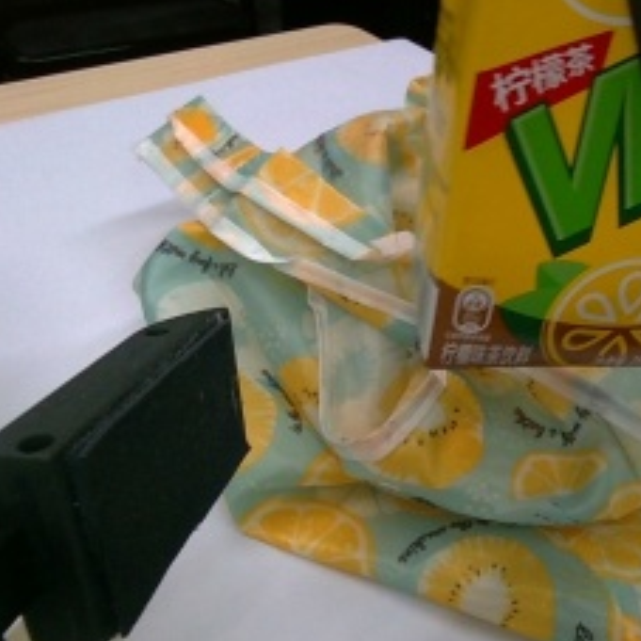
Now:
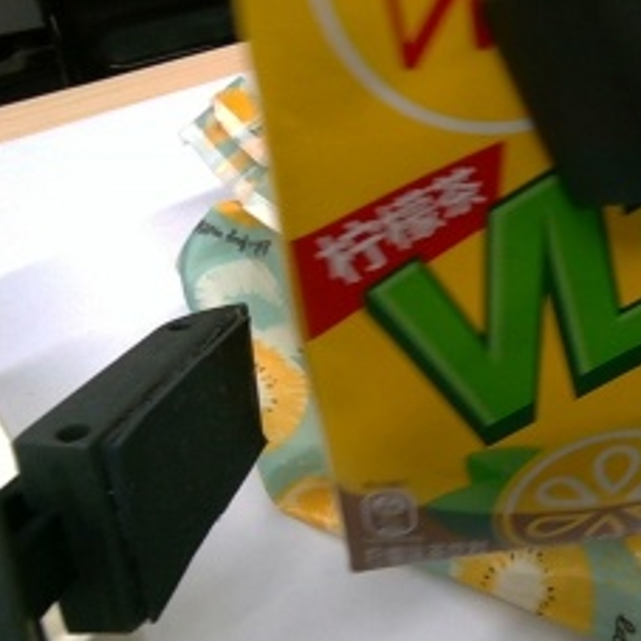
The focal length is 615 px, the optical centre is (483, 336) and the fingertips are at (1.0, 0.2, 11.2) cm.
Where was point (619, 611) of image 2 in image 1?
[579, 620]
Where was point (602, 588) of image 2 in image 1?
[563, 601]
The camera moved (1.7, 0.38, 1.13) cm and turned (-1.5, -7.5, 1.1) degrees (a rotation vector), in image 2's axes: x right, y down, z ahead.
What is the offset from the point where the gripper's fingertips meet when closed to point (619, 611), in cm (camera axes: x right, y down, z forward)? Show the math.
In image 1: (579, 620)
Lens distortion: small
Without the rotation = (579, 620) rotated by (1.5, 7.5, -1.1) degrees = (667, 606)
Disparity in x = 667 - 619 = 48 px
Pixels from centre = 667 - 483 = 184 px
Depth = (focal length * move right - pixels from centre * move ahead) / disparity = (615 * 1.7 - 184 * 1.13) / 48 = (1045.5 - 207.92) / 48 = 837.58 / 48 = 17.4 cm
Right of the camera = (x - centre x) * depth / focal length = (619 - 483) * 17.4 / 615 = 3.8 cm
Down from the camera = (y - centre y) * depth / focal length = (611 - 336) * 17.4 / 615 = 7.8 cm
From the fingertips = (right, down, depth) - fingertips = (3.8, 7.8, 17.4) - (1.0, 0.2, 11.2) = (2.8, 7.6, 6.2) cm
Between the fingers? no
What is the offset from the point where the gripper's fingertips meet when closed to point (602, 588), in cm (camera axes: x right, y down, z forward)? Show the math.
In image 1: (563, 601)
Lens distortion: small
Without the rotation = (563, 601) rotated by (1.5, 7.5, -1.1) degrees = (650, 586)
Disparity in x = 650 - 602 = 48 px
Pixels from centre = 650 - 483 = 167 px
Depth = (focal length * move right - pixels from centre * move ahead) / disparity = (615 * 1.7 - 167 * 1.13) / 48 = (1045.5 - 188.71) / 48 = 856.79 / 48 = 17.8 cm
Right of the camera = (x - centre x) * depth / focal length = (602 - 483) * 17.8 / 615 = 3.4 cm
Down from the camera = (y - centre y) * depth / focal length = (588 - 336) * 17.8 / 615 = 7.3 cm
From the fingertips = (right, down, depth) - fingertips = (3.4, 7.3, 17.8) - (1.0, 0.2, 11.2) = (2.4, 7.1, 6.6) cm
Between the fingers? no
